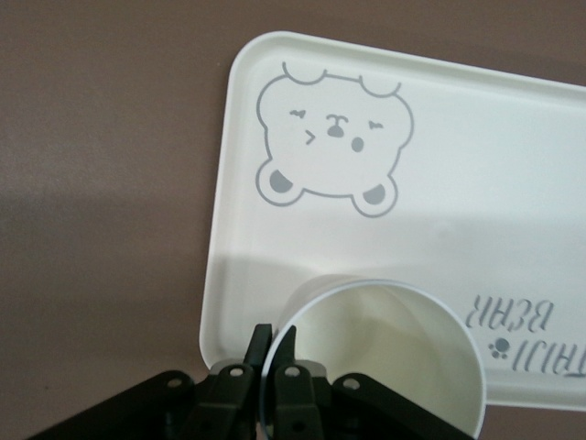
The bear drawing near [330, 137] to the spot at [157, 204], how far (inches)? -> About 4.7 inches.
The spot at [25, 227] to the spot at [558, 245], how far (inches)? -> About 14.1 inches.
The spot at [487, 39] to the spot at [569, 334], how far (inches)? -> About 8.6 inches.
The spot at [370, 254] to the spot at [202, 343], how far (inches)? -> About 4.8 inches.
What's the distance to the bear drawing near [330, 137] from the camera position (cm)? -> About 23.0 centimeters.
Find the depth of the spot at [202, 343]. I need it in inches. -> About 8.7 inches.
